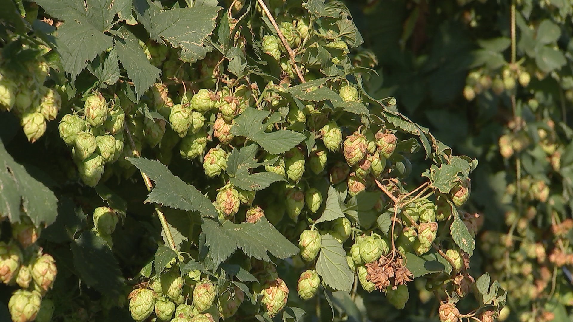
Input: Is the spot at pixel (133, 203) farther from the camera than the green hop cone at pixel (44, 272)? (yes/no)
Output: Yes.
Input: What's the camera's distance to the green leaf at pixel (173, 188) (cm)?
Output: 88.3 cm.
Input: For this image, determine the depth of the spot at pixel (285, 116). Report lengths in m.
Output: 0.980 m.
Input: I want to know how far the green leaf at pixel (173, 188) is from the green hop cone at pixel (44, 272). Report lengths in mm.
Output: 151 mm.
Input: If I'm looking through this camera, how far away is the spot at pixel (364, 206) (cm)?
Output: 100.5 cm.
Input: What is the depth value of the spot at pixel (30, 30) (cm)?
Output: 82.3 cm.
